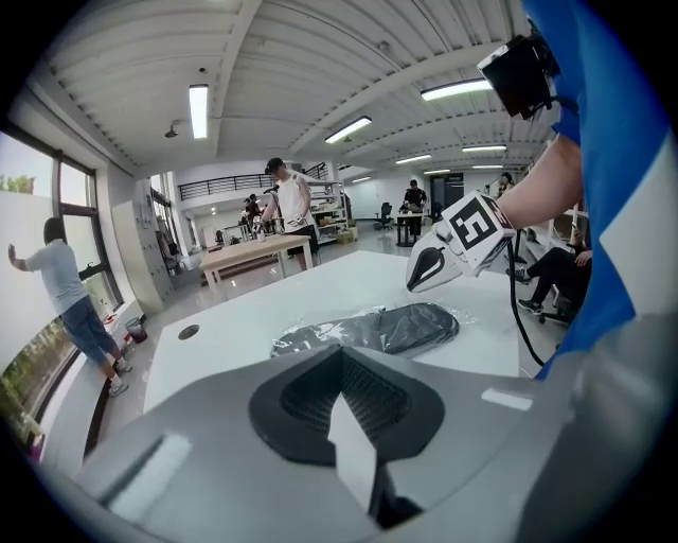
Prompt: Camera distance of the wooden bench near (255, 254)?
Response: around 1.27 m

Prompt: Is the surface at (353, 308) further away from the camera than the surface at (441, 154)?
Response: no

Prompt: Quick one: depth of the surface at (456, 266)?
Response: around 0.22 m

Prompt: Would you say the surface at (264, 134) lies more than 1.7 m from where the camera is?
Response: yes

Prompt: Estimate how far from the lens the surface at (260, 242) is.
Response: around 1.65 m

